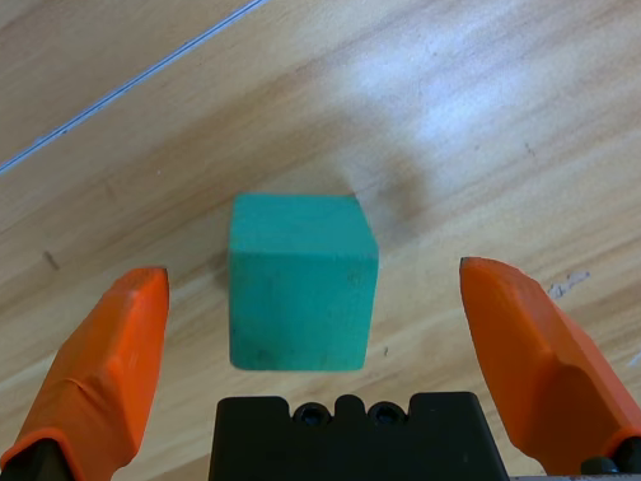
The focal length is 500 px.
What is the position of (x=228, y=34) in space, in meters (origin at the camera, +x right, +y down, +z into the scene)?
(-0.026, -0.058, 0.141)

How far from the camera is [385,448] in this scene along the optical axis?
0.070 metres

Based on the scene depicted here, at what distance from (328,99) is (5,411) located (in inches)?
7.09

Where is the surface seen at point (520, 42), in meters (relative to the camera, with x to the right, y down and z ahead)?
(0.058, -0.058, 0.151)

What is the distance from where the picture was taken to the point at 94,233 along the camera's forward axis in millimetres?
164

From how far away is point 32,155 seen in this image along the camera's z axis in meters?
0.150

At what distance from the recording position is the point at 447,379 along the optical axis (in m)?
0.210

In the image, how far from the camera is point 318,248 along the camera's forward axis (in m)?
0.132

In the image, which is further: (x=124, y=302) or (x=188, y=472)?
(x=188, y=472)

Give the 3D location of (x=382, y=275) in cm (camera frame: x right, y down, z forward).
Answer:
(2.2, 1.3, 18.3)

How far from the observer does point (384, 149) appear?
0.530 feet

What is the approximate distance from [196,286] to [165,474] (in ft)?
0.339

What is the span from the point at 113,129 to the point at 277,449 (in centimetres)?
11.7

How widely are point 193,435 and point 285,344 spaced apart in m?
0.100

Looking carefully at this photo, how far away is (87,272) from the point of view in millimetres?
171

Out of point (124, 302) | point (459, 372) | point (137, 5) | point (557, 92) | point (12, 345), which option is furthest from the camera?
point (459, 372)

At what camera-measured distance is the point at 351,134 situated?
15.8 centimetres

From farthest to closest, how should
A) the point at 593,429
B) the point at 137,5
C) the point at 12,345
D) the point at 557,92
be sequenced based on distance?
1. the point at 12,345
2. the point at 557,92
3. the point at 137,5
4. the point at 593,429

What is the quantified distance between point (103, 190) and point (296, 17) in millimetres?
80

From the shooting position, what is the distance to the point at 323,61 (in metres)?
0.147

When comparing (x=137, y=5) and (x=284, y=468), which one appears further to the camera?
(x=137, y=5)

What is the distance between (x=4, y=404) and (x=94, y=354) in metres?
0.136

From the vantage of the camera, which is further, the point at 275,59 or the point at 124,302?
the point at 275,59
